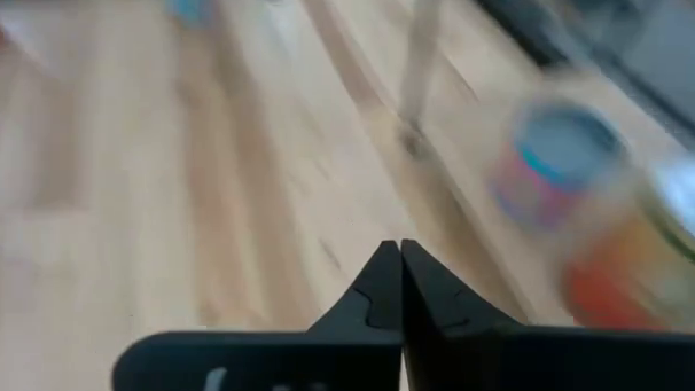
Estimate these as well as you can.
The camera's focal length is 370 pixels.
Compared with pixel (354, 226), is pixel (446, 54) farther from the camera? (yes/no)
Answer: yes
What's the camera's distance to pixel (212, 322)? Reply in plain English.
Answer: From the lens, pixel (212, 322) is about 26.2 cm away.
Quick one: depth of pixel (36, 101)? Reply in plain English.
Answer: Along the camera's viewing axis, pixel (36, 101) is 42.3 cm out.
